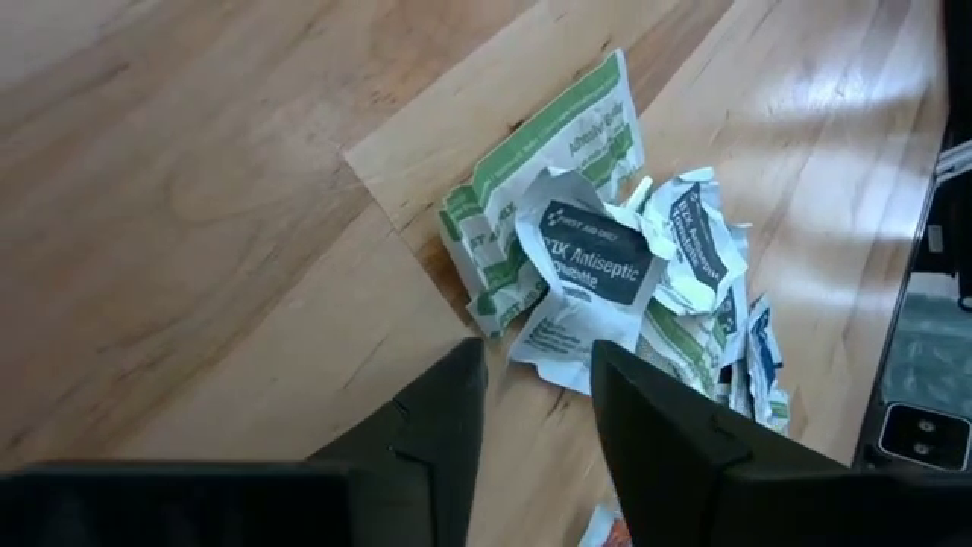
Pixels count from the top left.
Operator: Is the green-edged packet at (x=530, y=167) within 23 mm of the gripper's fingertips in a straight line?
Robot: no
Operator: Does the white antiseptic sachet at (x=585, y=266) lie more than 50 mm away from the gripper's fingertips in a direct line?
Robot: no
